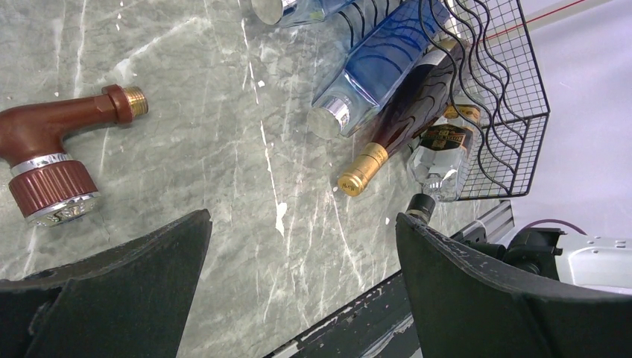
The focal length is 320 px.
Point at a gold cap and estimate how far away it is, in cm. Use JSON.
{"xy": [361, 171], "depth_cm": 33.9}
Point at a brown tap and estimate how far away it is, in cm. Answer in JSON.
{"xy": [51, 184], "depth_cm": 17.8}
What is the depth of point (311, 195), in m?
0.351
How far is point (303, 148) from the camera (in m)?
0.350
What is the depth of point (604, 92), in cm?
60.8
